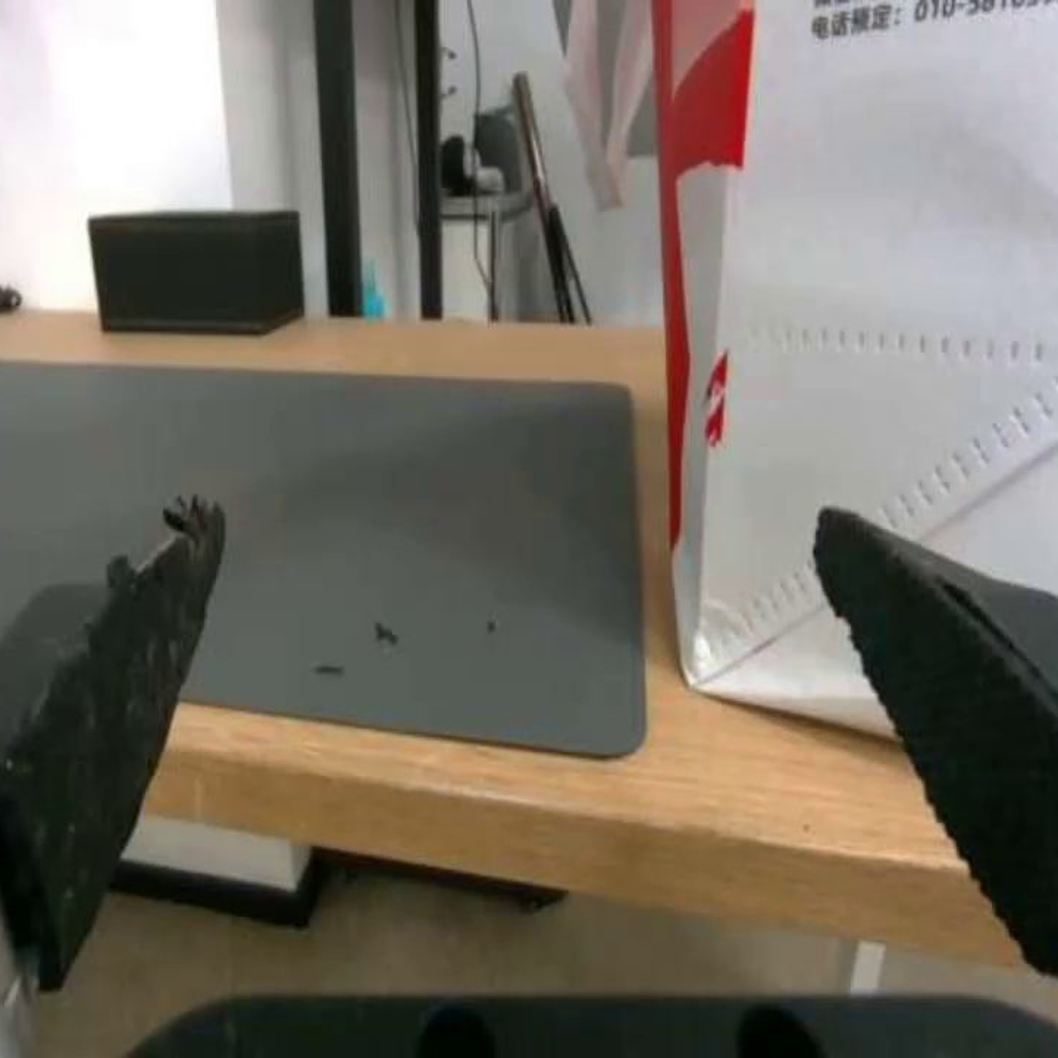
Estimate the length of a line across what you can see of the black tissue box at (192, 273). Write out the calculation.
True span: about 22.7 cm
Opposite edges: (96, 273), (301, 273)
Span in the image = 301 - 96 = 205 px
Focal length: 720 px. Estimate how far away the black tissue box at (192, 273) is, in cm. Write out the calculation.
Distance from the camera = focal length * true span / span in the image = 720 * 22.7 / 205 = 79.7 cm
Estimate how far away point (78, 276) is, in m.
0.950
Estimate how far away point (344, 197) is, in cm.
98.5
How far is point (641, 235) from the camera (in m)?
2.886
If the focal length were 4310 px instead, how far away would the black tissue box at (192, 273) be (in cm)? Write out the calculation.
Distance from the camera = focal length * true span / span in the image = 4310 * 22.7 / 205 = 477.3 cm
